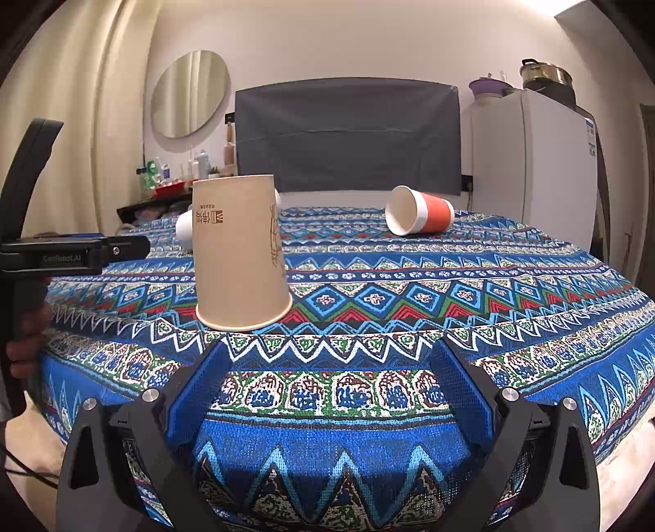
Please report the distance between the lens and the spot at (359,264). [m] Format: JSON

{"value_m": 0.244}

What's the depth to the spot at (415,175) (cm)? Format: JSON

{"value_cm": 113.7}

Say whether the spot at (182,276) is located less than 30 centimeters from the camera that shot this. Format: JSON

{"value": true}

